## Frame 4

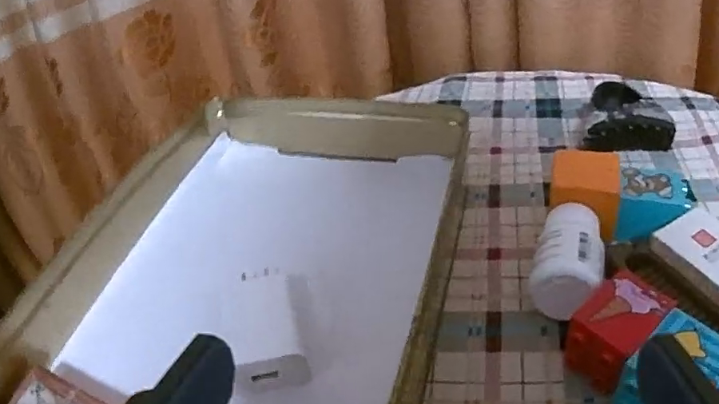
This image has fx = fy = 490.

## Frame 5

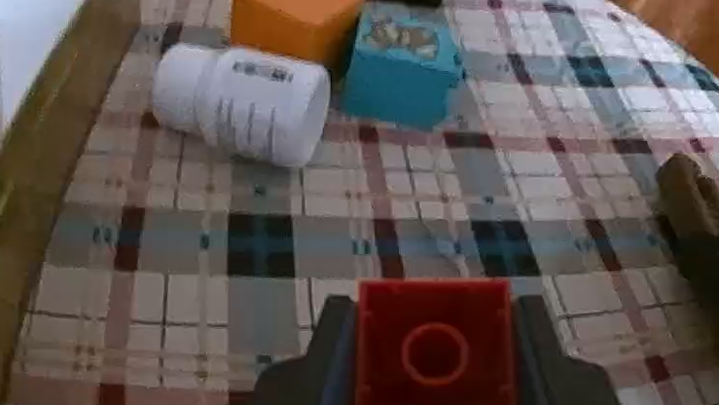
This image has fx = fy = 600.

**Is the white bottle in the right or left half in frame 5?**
left

